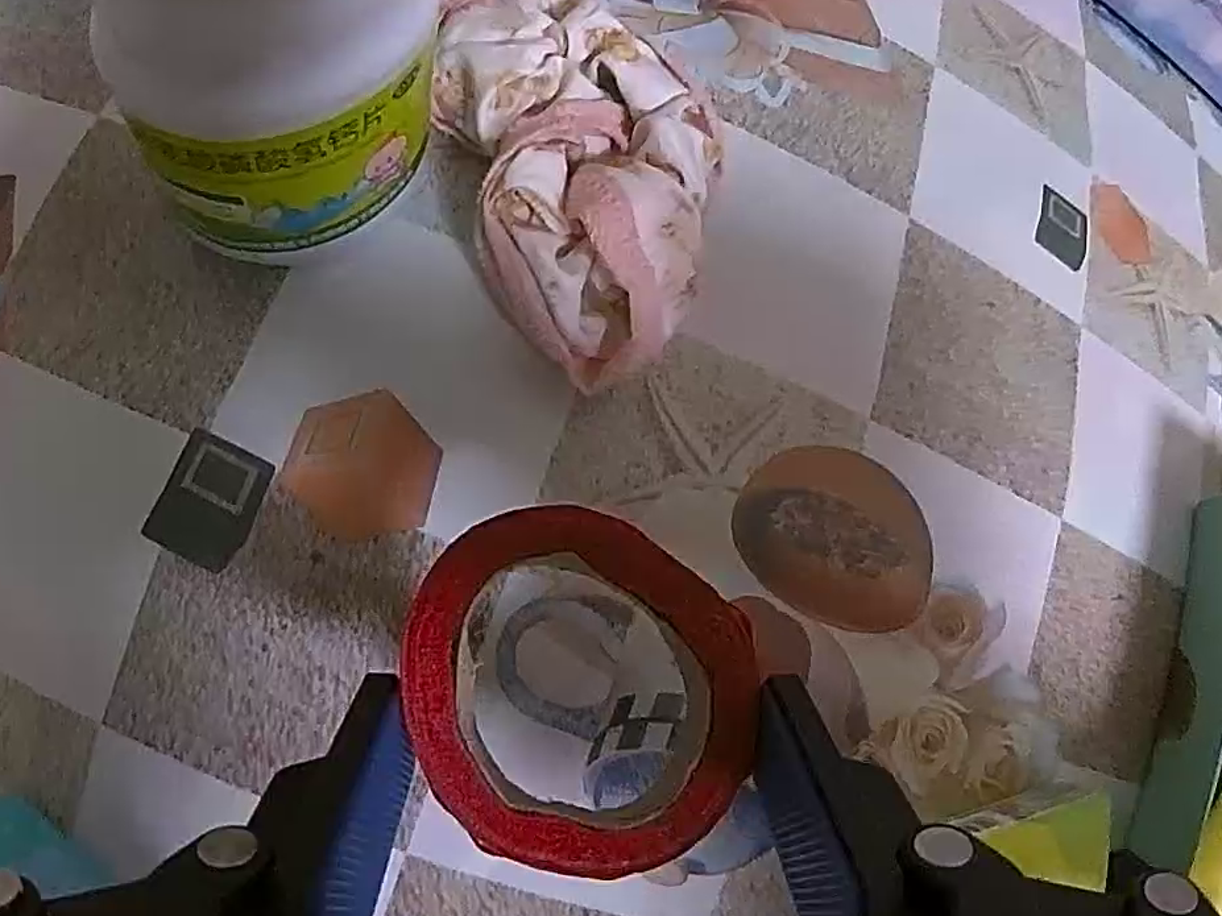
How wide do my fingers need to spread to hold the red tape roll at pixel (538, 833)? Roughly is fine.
roughly 51 millimeters
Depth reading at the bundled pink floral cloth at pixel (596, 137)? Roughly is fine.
roughly 151 millimeters
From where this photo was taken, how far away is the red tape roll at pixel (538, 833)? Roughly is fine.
roughly 107 millimeters
